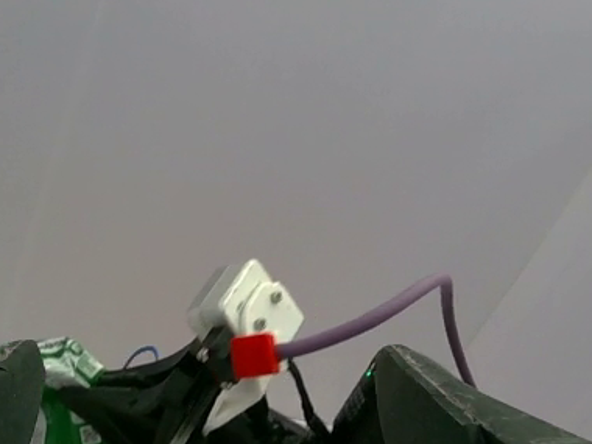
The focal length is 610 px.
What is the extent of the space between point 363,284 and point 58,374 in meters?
0.731

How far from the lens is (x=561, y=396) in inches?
39.38

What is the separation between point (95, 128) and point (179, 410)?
568 millimetres

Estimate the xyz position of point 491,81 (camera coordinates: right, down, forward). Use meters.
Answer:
(0.281, -0.201, 0.947)

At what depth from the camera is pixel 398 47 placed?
2.870 ft

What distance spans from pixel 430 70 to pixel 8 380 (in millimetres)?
860

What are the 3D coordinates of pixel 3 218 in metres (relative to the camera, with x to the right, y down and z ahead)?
(-0.392, -0.006, 0.789)

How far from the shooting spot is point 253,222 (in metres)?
0.920

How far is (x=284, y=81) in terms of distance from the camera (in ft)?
2.759

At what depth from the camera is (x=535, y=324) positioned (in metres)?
1.082

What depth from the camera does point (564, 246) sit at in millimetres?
1077

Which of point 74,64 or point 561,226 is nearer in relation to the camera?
point 74,64

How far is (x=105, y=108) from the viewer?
0.775 metres

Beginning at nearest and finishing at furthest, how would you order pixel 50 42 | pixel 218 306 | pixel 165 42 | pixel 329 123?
pixel 218 306 < pixel 50 42 < pixel 165 42 < pixel 329 123

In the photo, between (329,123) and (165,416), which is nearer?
(165,416)

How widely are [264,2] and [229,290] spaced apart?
59.5 centimetres

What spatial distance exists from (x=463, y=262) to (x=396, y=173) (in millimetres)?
236

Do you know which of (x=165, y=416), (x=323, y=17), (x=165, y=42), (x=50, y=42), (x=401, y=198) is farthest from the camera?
(x=401, y=198)

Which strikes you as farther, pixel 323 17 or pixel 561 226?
pixel 561 226

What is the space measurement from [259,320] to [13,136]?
0.598 m

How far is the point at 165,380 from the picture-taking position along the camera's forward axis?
1.009ft

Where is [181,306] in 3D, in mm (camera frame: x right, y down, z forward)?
(-180, 132, 942)

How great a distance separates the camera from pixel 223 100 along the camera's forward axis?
82.5 cm
